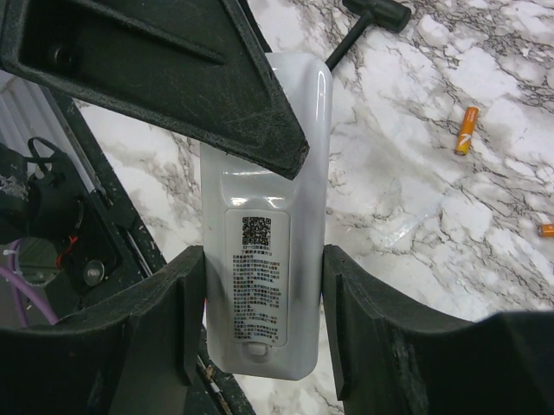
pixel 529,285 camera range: 0.263 meters.
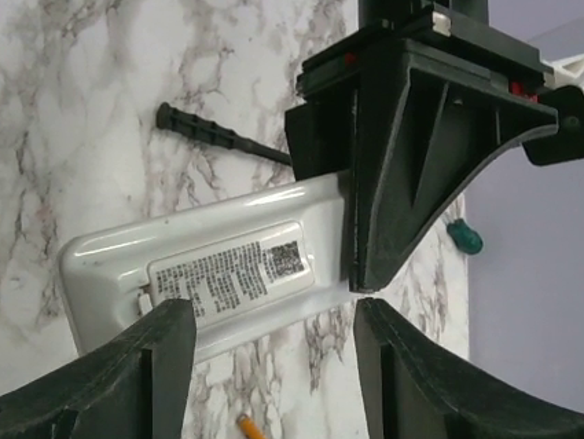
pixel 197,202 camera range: 0.460 meters.
